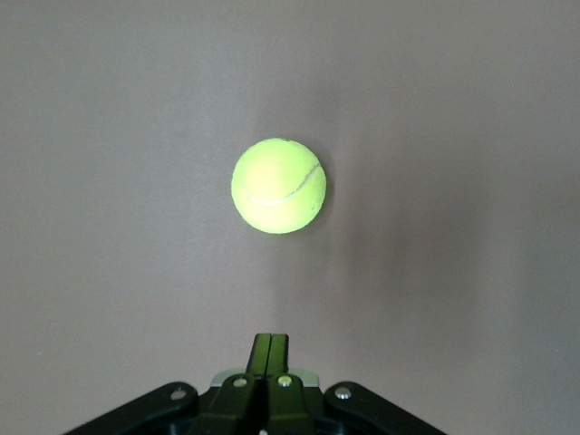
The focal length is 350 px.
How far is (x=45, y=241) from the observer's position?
0.28 meters

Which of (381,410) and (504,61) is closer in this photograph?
(381,410)

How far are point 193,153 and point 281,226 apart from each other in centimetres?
10.1

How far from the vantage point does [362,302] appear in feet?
0.94

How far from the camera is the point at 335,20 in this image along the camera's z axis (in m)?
0.26

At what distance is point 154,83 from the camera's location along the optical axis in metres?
0.27

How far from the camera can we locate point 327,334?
0.948ft

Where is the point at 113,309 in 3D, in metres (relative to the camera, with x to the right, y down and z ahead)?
(-0.148, 0.073, 0.288)

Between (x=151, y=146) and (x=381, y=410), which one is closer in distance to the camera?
(x=381, y=410)

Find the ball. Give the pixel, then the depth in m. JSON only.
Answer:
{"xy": [279, 187], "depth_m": 0.220}

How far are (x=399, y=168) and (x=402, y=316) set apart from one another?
121 mm

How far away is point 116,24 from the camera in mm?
265

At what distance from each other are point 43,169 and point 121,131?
0.07 metres

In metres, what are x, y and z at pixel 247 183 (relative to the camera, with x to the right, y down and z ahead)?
(-0.029, -0.024, 0.223)

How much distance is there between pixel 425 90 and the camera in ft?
0.87

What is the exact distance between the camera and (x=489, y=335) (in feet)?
0.93

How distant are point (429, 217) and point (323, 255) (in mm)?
89
